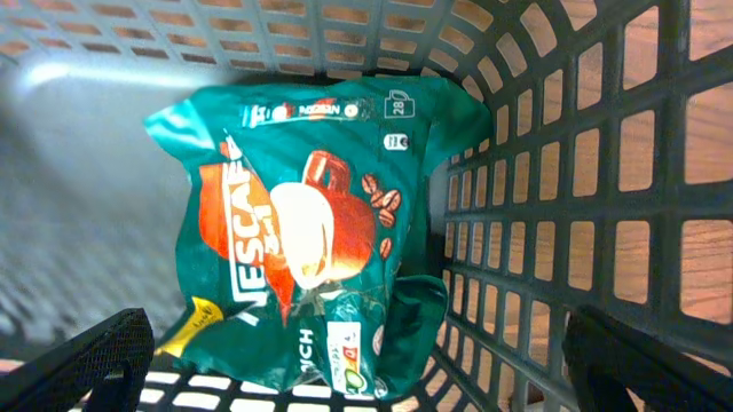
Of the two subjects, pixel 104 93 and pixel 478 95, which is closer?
pixel 478 95

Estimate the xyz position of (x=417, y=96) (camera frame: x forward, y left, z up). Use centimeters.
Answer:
(20.7, -3.0, 6.0)

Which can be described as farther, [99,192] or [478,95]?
[99,192]

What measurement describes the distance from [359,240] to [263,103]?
0.327 ft

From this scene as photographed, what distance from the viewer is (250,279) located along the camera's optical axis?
0.717 feet

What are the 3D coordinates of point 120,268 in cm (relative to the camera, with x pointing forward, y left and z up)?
(28.6, 18.8, -5.0)

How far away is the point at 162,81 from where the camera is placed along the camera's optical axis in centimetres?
29.0

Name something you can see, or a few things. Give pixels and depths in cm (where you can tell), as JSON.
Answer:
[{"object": "packet", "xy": [310, 230], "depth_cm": 20.2}, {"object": "lattice wall", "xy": [550, 230]}]

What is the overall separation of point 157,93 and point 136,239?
0.381ft

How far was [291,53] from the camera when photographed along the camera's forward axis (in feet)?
0.81

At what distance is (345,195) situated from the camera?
0.653 ft

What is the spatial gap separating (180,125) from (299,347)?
16.1 centimetres

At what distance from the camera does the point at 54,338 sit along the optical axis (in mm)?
281

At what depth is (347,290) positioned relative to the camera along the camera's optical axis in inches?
7.83

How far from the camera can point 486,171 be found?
0.23 m

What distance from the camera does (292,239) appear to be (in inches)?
8.09

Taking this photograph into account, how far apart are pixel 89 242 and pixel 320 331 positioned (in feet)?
0.69

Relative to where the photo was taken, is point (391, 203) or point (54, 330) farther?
point (54, 330)
